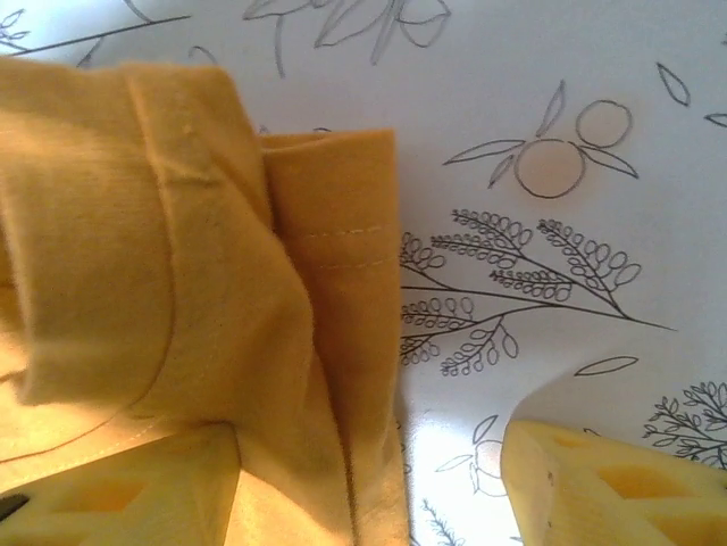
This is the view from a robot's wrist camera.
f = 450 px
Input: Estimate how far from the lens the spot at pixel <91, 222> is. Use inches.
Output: Approximately 2.5 inches.
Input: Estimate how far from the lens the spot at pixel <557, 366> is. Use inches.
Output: Approximately 3.4 inches.
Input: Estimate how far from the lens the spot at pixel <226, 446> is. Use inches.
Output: Approximately 3.4 inches.
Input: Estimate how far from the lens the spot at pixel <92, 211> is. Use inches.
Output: Approximately 2.5 inches.
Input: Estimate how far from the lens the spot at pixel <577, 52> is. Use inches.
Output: Approximately 2.9 inches.
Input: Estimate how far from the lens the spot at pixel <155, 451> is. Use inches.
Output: Approximately 3.0 inches.
